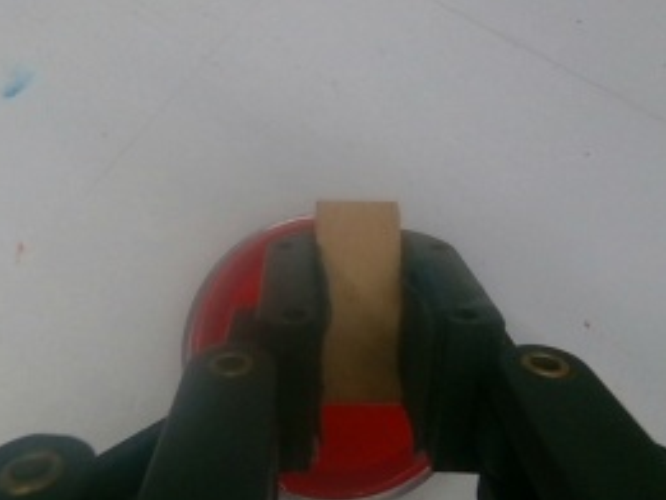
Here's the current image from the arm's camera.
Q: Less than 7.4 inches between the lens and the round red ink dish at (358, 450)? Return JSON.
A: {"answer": true}
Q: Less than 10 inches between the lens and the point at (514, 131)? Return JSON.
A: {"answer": true}
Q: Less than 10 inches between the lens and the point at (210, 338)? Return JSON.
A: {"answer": true}
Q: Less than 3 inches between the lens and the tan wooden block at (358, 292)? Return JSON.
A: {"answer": false}
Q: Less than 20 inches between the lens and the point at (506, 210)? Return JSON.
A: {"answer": true}
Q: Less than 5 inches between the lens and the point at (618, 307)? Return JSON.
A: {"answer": false}
